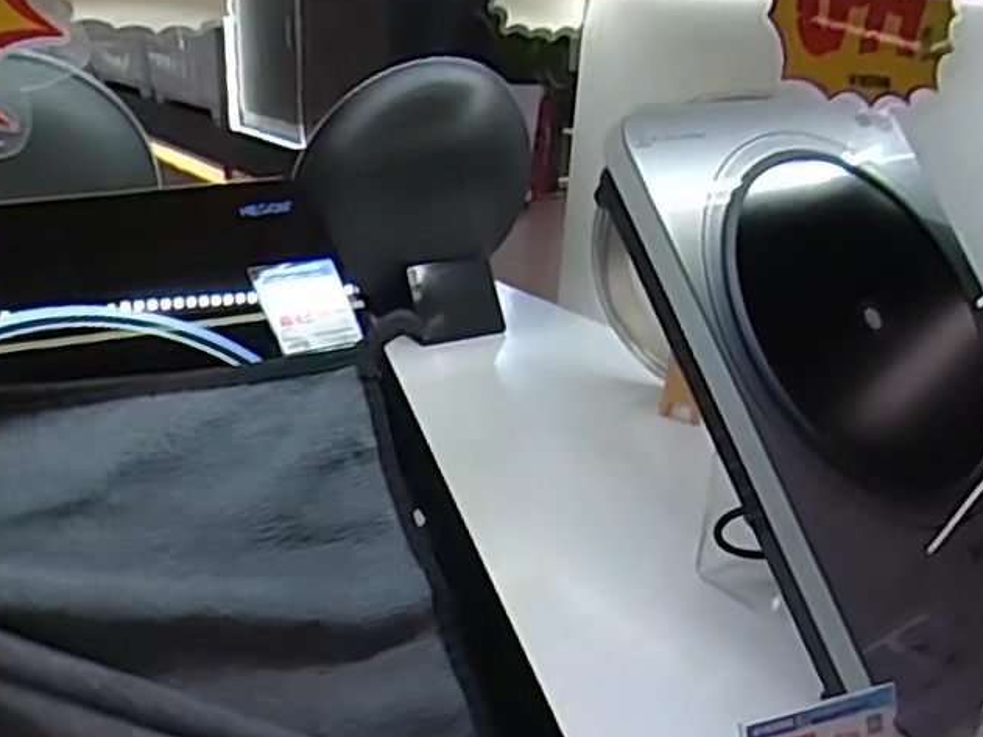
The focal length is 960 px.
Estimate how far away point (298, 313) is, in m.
0.46
